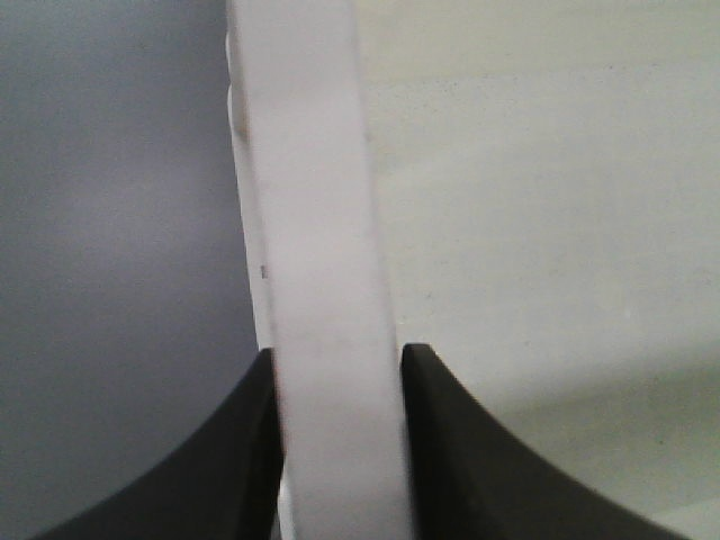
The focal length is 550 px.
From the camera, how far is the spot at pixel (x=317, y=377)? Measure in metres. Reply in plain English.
Maybe 0.088 meters.

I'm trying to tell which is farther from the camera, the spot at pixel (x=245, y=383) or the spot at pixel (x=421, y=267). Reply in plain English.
The spot at pixel (x=421, y=267) lies farther out.

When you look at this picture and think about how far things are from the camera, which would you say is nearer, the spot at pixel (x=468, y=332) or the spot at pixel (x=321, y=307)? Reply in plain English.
Pretty sure it's the spot at pixel (x=321, y=307).

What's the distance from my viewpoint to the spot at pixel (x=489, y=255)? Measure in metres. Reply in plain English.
Its depth is about 0.304 meters.

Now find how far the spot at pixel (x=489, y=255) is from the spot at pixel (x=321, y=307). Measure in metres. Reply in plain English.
Straight line: 0.229 meters.

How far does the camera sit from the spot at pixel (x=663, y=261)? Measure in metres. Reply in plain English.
0.326 meters.

